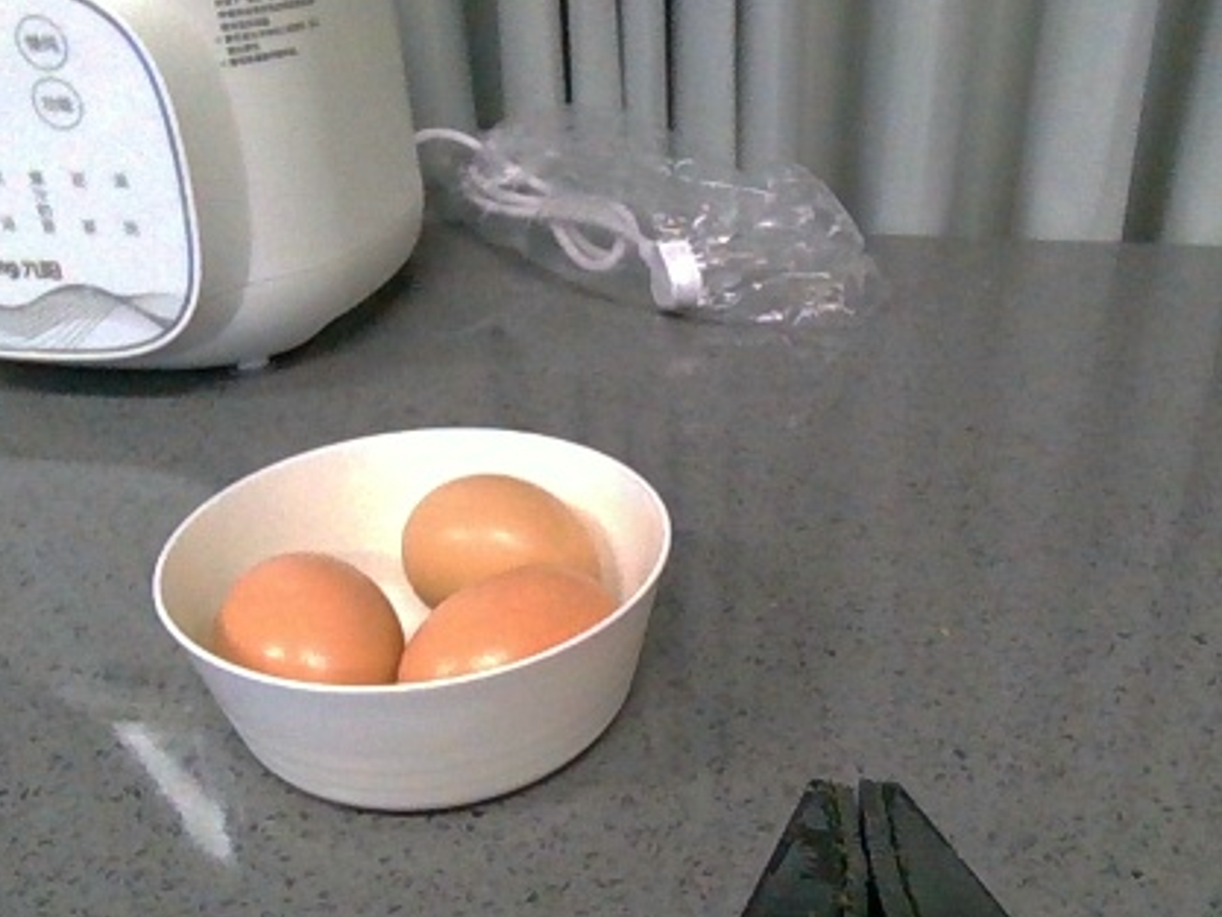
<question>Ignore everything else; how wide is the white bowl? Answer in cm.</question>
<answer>about 10.4 centimetres</answer>
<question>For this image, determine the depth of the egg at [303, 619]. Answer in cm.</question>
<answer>about 25.9 centimetres</answer>
